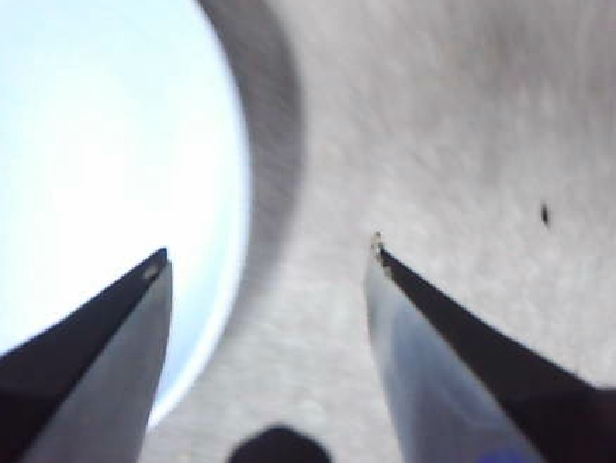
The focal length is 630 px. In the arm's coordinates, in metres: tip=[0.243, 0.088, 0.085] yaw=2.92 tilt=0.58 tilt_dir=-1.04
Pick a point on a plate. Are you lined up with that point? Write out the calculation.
Plate: pixel (28, 111)
Where the gripper would land: (377, 249)
Gap right in the image ≈ -0.138 m
Gap up in the image ≈ 0.046 m
Image right, in the arm's axes = (cos(yaw), sin(yaw)) = (cos(2.92), sin(2.92)) = (-0.976, 0.220)
Image up, in the arm's axes = (-sin(yaw), cos(yaw)) = (-0.220, -0.976)
Move = gap right * image right + gap up * image up = -0.138 * (-0.976, 0.220) + 0.046 * (-0.220, -0.976) = (0.125, -0.075) m
Target = tip + move = (0.243, 0.088) + (0.125, -0.075) = (0.368, 0.013) m
Distance to move = sqrt(0.125^2 + (-0.075)^2) = 0.146 m
Lined up (within 0.02 m)? 0.146 >= 0.02, so no
